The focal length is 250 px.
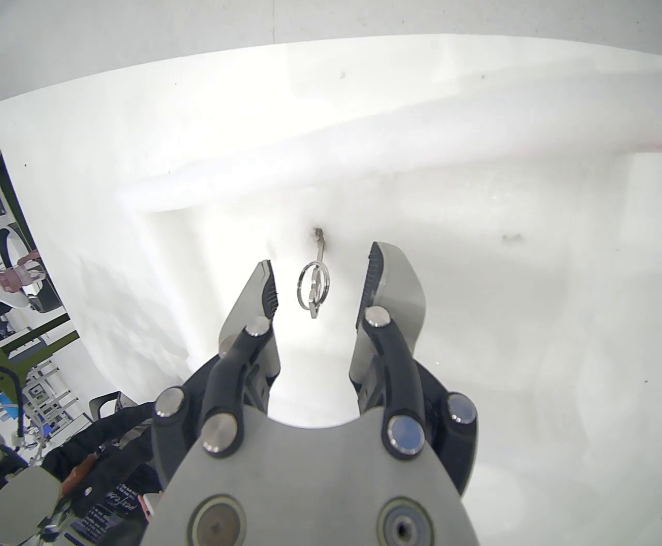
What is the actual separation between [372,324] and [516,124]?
3.73 inches

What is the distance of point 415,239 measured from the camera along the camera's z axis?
120 mm

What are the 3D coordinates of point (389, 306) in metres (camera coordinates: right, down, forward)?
(0.025, 0.016, 0.092)

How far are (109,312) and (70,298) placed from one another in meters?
0.15

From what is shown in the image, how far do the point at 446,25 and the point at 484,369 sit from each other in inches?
6.56

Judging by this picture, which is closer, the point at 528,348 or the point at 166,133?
the point at 528,348

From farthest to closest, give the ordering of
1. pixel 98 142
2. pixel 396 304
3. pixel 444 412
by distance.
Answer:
pixel 98 142, pixel 396 304, pixel 444 412

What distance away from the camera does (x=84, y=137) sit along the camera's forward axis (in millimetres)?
218

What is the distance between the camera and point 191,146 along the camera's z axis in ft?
0.55

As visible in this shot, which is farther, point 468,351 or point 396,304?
point 468,351

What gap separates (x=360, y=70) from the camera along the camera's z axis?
10.6 centimetres

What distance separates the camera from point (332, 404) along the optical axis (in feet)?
0.74

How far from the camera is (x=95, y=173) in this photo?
0.23 metres

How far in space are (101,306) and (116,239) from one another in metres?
0.18

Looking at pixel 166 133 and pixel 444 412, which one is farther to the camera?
pixel 166 133

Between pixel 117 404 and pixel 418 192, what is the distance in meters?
1.18

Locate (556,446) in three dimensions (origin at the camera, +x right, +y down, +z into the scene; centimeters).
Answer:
(15.6, 12.1, 14.5)

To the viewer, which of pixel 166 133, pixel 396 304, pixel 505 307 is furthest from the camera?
pixel 166 133

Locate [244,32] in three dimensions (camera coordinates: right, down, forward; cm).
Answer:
(-4.1, -12.1, 12.2)

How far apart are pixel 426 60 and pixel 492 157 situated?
0.157 ft

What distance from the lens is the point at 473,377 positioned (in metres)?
0.14

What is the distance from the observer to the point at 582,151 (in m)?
0.08

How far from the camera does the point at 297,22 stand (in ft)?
0.36
